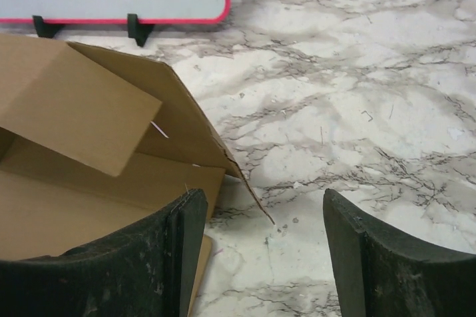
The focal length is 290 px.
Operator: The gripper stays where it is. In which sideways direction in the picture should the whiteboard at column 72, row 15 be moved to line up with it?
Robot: right
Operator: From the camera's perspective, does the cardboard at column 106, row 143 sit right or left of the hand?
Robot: left
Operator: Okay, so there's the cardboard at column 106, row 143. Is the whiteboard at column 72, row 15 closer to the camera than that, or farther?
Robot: farther
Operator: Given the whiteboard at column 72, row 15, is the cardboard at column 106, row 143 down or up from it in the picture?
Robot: down
